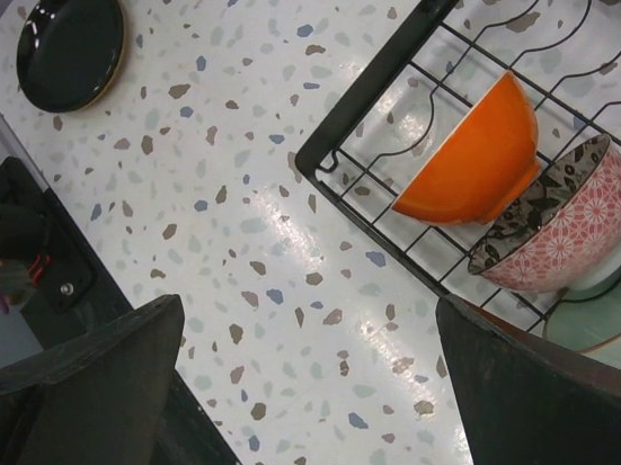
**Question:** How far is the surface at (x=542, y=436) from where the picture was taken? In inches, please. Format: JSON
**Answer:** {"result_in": 3.2}

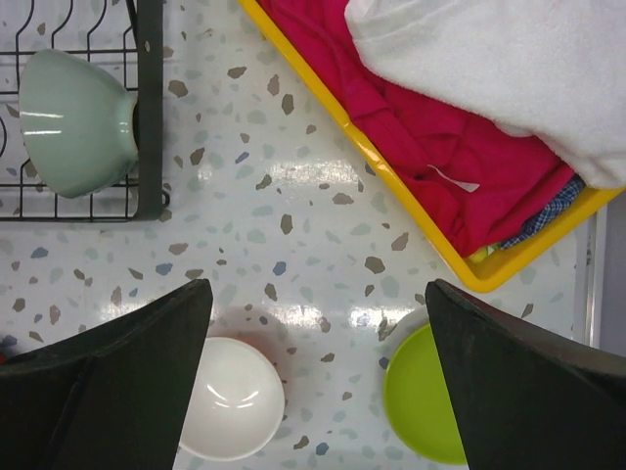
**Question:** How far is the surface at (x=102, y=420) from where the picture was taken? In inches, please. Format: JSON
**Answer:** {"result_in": 3.0}

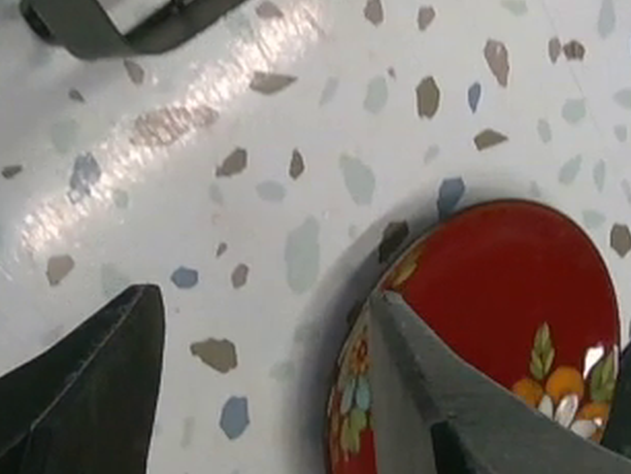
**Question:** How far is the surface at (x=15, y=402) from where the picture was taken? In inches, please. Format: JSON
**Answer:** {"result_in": 3.6}

